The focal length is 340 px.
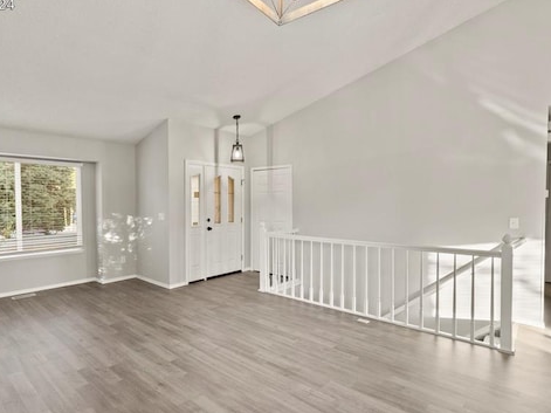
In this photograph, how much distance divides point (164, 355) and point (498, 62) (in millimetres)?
4879

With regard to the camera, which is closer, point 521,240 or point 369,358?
point 369,358

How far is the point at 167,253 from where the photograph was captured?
17.2ft

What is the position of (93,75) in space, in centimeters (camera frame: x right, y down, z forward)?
(-207, -148, 367)

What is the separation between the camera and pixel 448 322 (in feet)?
15.2

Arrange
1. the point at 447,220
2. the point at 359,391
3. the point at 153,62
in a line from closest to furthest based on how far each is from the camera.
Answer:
1. the point at 359,391
2. the point at 153,62
3. the point at 447,220

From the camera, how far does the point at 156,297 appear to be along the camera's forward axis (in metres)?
4.70

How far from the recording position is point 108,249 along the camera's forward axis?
560 cm

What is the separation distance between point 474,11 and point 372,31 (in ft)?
3.98

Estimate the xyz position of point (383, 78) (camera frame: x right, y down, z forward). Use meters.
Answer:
(1.53, -1.83, 5.09)

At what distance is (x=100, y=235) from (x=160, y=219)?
3.90 feet

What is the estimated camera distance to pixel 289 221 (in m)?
6.17

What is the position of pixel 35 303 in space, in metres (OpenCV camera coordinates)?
(-3.33, 1.35, 4.32)

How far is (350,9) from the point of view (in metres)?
3.69

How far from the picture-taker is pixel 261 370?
2703mm

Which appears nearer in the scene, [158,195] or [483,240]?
[483,240]

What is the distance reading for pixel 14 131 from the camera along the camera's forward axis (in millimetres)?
4581

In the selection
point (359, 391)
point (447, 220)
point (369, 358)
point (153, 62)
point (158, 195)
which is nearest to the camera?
point (359, 391)

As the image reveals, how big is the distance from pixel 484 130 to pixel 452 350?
2667mm

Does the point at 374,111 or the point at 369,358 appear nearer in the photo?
the point at 369,358

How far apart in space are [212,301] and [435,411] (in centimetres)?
300

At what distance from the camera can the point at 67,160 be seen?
5.28 meters

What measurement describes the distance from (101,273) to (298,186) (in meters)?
3.77
